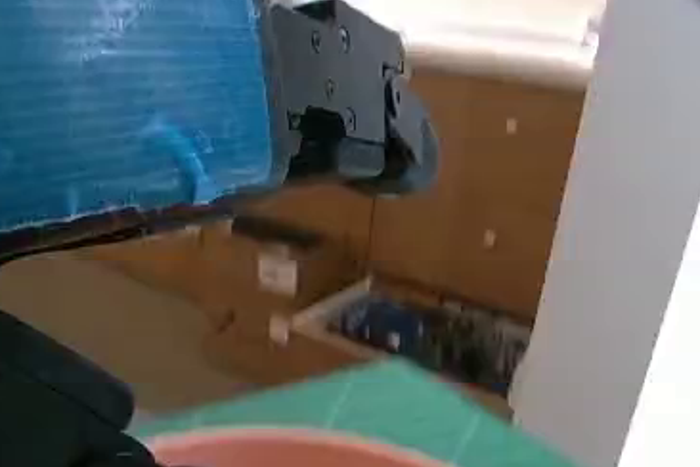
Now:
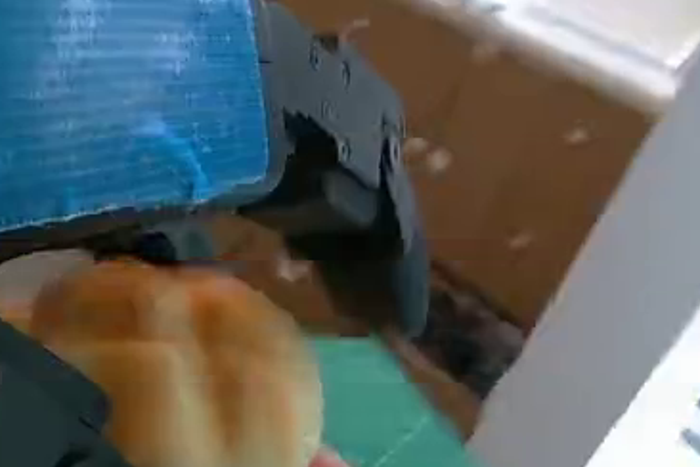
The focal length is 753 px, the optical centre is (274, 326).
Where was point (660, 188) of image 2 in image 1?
[613, 144]
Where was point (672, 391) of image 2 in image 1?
[688, 328]
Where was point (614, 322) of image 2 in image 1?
[612, 281]
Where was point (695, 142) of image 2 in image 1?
[631, 93]
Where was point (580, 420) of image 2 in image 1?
[610, 384]
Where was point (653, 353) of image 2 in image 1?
[658, 298]
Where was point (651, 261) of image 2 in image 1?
[627, 213]
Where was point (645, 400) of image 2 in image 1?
[665, 346]
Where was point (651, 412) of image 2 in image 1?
[674, 356]
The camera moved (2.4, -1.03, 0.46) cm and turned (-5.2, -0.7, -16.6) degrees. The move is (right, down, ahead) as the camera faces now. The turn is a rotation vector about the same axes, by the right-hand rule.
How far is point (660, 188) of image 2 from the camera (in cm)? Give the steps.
In image 1: (613, 144)
Lens distortion: small
With the camera's turn undone = (613, 144) rotated by (5.2, 0.7, 16.6) degrees = (680, 179)
Parallax in x = 680 − 660 = 20 px
Pixels from centre = 680 − 274 = 406 px
Depth = (focal length × move right − pixels from centre × move ahead) / parallax = (753 × 2.4 − 406 × 0.46) / 20 = (1807.2 − 186.76) / 20 = 1620.44 / 20 = 81.0 cm
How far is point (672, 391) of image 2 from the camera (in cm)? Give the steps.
In image 1: (688, 328)
Lens distortion: small
With the camera's turn undone = (688, 328) rotated by (5.2, 0.7, 16.6) degrees = (690, 380)
Parallax in x = 690 − 672 = 18 px
Pixels from centre = 690 − 274 = 416 px
Depth = (focal length × move right − pixels from centre × move ahead) / parallax = (753 × 2.4 − 416 × 0.46) / 18 = (1807.2 − 191.36) / 18 = 1615.84 / 18 = 89.8 cm
